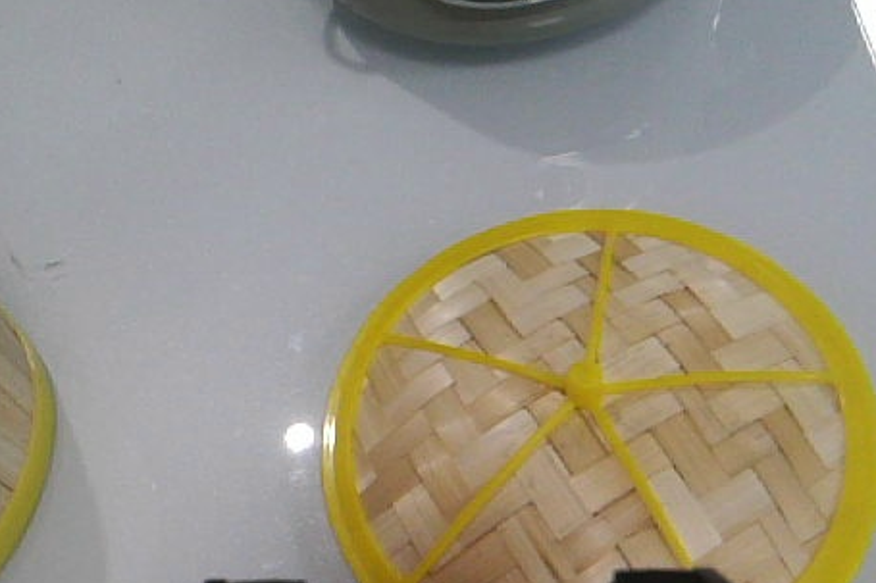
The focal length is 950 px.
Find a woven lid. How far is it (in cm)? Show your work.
Position in the image: (592, 395)
Edge pixels: (345, 547), (853, 351)
Apparent size = sqrt((853 - 345)^2 + (547 - 351)^2) = 544 px
Physical size ≈ 21.7 cm
Depth = focal length * physical size / apparent size = 950 * 21.7 / 544 = 37.9 cm
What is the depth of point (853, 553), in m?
0.340
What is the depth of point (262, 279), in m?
0.472
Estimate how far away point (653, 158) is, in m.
0.476
